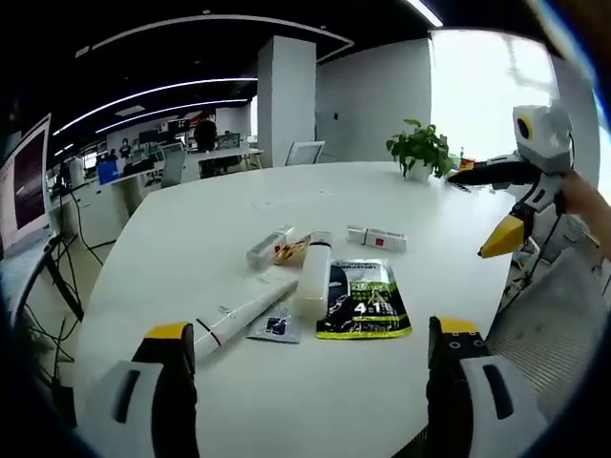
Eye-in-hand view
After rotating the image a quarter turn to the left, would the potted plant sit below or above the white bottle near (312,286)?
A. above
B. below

A. above

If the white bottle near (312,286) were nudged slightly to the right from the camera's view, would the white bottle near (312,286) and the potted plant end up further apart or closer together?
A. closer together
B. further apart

A. closer together

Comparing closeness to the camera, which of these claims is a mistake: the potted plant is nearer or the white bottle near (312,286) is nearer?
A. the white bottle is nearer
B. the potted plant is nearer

B. the potted plant is nearer

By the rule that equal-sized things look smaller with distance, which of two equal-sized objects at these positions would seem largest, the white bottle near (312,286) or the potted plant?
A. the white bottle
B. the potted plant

A. the white bottle

